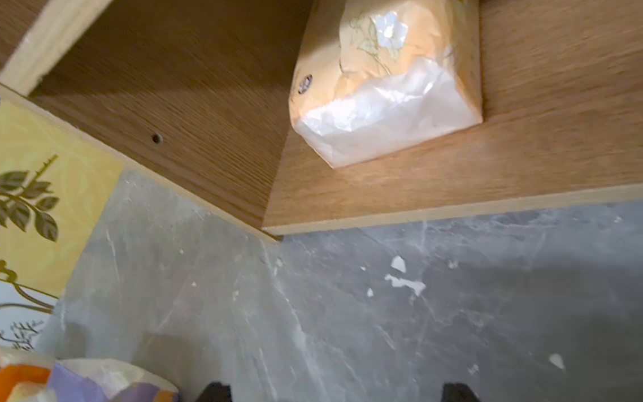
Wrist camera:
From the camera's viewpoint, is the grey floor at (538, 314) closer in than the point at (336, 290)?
Yes
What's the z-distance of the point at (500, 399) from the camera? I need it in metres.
0.146m
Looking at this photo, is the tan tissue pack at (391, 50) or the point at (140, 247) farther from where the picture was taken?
The point at (140, 247)
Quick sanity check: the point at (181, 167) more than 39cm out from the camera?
No
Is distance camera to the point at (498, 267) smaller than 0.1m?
No
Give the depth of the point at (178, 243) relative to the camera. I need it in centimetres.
35.2cm
